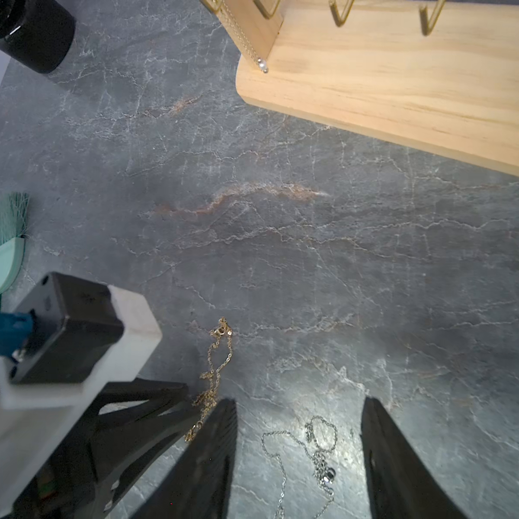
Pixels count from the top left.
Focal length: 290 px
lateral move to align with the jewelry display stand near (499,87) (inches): 4.6 right
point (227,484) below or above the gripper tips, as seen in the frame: below
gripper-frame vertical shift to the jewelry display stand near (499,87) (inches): 3.6 up
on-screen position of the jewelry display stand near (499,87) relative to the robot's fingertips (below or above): above
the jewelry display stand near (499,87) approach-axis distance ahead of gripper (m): 0.131
